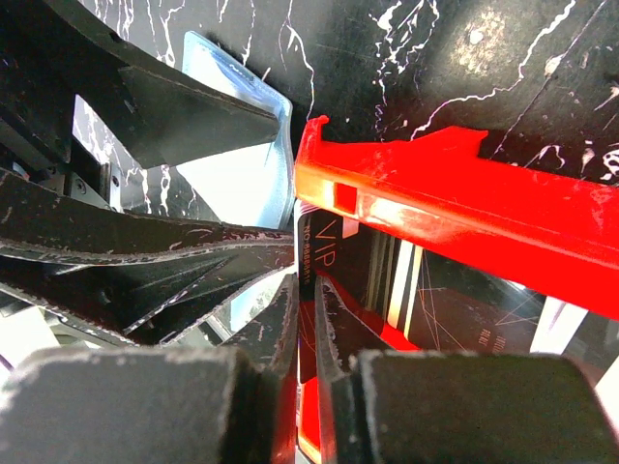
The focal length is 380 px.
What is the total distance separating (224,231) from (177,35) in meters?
0.175

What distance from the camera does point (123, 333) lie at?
0.134 metres

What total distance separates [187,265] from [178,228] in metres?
0.019

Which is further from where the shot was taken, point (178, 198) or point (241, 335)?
point (178, 198)

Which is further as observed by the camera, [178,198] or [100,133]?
[100,133]

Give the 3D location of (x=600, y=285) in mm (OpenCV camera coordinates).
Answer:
(52, 9, 68)

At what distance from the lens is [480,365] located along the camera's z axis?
3.4 cm

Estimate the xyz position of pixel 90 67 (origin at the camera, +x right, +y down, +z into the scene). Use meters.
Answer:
(-0.089, -0.067, 0.149)

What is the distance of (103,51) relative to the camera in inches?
5.70

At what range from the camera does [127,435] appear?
30 millimetres

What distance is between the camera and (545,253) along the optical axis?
0.230 ft

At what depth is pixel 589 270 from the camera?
0.222 ft

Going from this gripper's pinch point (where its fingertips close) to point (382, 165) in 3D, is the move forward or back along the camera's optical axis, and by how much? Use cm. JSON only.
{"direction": "back", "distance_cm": 4.6}

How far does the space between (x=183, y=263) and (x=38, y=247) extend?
5.2 centimetres

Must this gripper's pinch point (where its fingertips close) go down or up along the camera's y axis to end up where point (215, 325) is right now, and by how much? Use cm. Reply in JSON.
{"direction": "down", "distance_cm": 6.4}

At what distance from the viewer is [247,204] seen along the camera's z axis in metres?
0.246

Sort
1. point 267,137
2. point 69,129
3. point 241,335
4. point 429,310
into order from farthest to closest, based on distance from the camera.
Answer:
point 267,137 → point 429,310 → point 69,129 → point 241,335

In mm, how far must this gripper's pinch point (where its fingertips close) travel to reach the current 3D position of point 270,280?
122

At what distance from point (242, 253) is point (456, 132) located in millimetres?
91

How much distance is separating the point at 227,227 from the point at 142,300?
43 millimetres

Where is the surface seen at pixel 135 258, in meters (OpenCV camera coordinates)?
(-0.051, 0.007, 0.109)

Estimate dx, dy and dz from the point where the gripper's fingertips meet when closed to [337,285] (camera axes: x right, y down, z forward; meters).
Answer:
(0.011, 0.001, 0.003)

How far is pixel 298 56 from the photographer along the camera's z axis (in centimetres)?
18.3

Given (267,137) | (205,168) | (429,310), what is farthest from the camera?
(205,168)

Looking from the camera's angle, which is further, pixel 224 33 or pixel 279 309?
pixel 224 33

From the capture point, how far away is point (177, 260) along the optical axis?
13.3 centimetres
